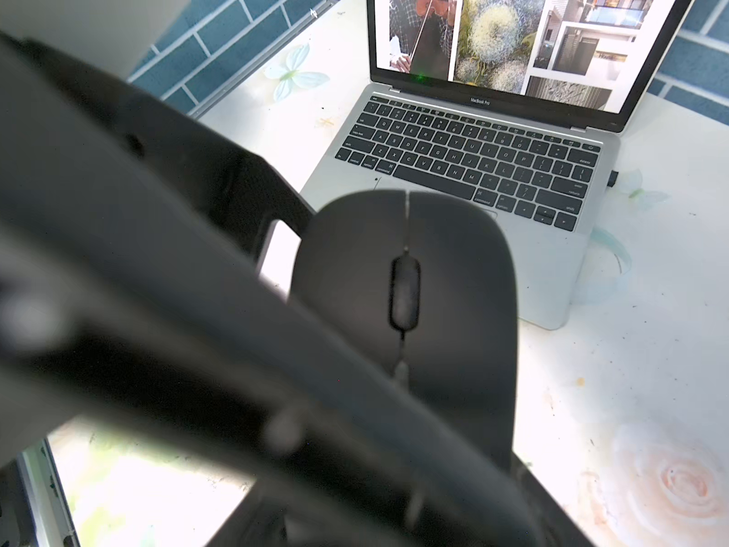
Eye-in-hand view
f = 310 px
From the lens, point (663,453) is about 209 millimeters away.
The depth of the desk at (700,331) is 233 millimeters.
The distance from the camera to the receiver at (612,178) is 297 millimeters.
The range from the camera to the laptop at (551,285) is 269 millimeters.
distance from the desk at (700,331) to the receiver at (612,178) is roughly 151 millimeters
